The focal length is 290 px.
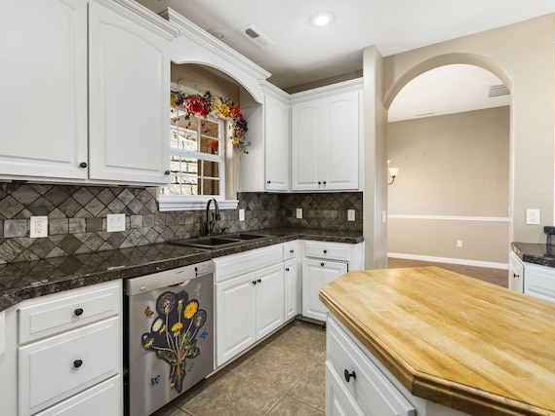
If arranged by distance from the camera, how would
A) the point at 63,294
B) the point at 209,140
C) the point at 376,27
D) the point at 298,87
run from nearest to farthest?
the point at 63,294, the point at 376,27, the point at 209,140, the point at 298,87

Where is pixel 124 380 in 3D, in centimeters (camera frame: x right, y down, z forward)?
(-80, 90, 150)

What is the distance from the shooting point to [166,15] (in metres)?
1.97

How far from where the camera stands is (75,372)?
130 centimetres

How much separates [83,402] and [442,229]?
5908mm

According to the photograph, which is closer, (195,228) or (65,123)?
(65,123)

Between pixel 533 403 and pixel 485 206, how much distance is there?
18.9 feet

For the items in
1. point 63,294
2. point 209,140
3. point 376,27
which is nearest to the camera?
point 63,294

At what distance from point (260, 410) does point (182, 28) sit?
264 cm

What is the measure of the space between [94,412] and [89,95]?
1605 millimetres

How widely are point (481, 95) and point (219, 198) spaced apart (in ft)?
14.5

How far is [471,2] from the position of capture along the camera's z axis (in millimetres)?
2136

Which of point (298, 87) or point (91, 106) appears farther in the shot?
point (298, 87)

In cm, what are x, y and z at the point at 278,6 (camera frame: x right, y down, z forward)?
(1, -153, 216)

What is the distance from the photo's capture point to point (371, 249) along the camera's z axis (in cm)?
283

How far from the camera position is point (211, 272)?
194cm

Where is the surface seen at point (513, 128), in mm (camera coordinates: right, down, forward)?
(1984, -673, 2381)

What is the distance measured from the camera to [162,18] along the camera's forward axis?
195 cm

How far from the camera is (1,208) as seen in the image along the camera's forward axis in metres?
1.53

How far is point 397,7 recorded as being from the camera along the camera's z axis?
220cm

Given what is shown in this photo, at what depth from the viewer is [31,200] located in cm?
163

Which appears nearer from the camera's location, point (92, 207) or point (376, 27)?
point (92, 207)

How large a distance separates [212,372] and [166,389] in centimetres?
42
